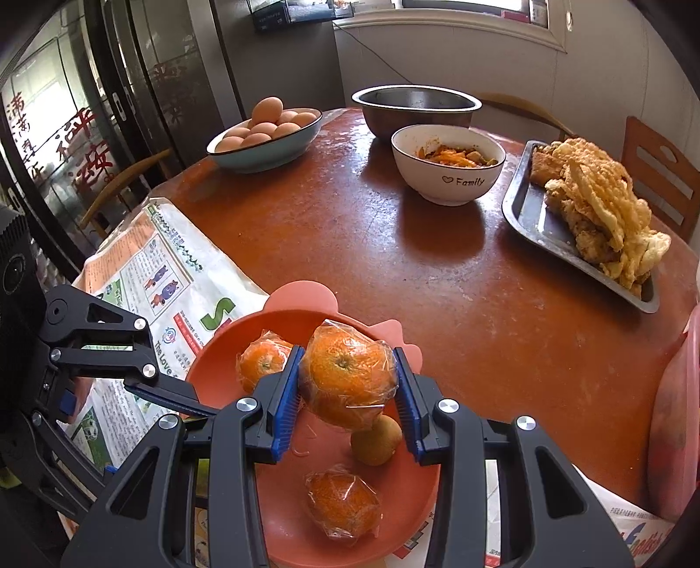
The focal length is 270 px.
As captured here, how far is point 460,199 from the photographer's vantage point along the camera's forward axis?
0.224 metres

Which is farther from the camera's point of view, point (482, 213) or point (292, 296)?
point (482, 213)

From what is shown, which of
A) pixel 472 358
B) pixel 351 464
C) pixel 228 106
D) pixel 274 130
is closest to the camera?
pixel 351 464

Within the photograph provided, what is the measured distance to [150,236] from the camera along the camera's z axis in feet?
0.953

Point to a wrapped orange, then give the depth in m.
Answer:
(348,376), 0.091 m

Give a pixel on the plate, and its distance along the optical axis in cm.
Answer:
[407,494], 9.8 cm

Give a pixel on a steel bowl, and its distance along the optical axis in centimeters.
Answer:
[416, 109], 25.3 centimeters

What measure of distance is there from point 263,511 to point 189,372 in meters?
0.096

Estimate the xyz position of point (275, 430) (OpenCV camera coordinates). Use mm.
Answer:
(-22, 44, 72)

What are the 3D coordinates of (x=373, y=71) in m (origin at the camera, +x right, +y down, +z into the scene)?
(0.111, -0.908, 0.844)

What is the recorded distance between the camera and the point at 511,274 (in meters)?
0.190

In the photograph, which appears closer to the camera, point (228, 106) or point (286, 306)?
point (286, 306)

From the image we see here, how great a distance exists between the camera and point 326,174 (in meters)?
0.315

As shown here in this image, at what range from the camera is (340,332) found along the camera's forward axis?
0.347 ft

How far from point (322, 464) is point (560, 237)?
0.937 feet

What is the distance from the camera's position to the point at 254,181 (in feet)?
1.091

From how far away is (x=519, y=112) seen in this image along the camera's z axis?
2.210 ft

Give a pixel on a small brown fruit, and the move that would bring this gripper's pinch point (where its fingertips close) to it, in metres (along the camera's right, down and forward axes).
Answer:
[376, 439], offset (0.013, 0.036, -0.016)

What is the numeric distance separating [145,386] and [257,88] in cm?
90.1

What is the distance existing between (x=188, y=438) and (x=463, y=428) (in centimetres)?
8.4

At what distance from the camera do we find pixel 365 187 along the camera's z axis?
0.285 m
